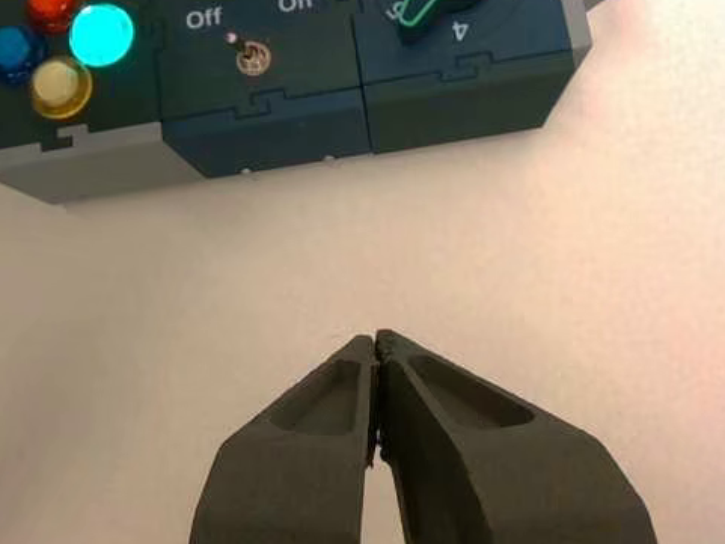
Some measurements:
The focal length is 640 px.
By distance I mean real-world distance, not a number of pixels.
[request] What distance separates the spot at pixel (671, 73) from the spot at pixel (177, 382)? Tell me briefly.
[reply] Straight line: 345 mm.
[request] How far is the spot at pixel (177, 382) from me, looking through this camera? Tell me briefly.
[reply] Maybe 378 mm.
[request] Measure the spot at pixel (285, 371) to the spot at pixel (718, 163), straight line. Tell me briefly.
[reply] About 276 mm.
